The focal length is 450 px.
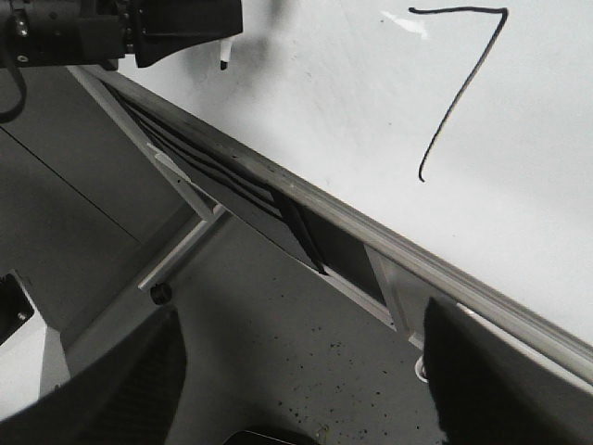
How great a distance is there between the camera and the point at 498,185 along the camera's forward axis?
262 mm

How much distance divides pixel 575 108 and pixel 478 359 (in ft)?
0.638

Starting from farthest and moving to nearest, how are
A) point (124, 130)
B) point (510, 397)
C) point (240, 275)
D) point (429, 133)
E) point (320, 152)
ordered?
point (240, 275) > point (124, 130) > point (320, 152) > point (429, 133) > point (510, 397)

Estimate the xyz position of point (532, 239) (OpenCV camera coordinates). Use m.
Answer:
(0.130, 0.015, 0.255)

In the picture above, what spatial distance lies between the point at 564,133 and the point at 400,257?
0.128 m

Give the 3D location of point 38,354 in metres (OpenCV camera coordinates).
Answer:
(-0.284, 0.154, 0.496)

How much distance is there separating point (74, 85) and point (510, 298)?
104.1cm

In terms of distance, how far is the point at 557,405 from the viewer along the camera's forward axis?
6.8 centimetres

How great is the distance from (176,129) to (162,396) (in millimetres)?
426

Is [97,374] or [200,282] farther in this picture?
[200,282]

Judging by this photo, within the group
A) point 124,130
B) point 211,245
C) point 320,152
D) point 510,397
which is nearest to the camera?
point 510,397

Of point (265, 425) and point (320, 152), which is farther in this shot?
point (265, 425)

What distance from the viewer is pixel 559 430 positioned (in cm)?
6.1

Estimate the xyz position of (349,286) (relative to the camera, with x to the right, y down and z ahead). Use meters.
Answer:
(0.081, 0.120, 0.742)

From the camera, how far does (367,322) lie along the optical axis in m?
1.193

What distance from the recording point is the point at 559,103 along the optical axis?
23.2cm

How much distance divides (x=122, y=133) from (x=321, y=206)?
0.955 metres

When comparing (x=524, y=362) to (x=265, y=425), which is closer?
(x=524, y=362)

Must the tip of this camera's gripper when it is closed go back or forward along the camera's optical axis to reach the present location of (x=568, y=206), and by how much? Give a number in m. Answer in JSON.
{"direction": "forward", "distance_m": 0.122}

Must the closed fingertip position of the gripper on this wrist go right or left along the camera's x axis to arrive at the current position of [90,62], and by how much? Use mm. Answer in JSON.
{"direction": "left", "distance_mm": 120}

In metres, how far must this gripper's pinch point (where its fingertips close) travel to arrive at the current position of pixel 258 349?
1.190

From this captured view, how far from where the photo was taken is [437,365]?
0.330 feet

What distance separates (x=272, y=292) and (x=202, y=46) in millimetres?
980

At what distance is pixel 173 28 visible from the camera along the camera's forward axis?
0.272 m

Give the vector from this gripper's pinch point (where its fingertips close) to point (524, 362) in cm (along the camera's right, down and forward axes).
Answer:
(4.0, -0.5, -3.5)

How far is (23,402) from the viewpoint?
1.585 feet

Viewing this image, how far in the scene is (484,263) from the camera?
27.9 centimetres
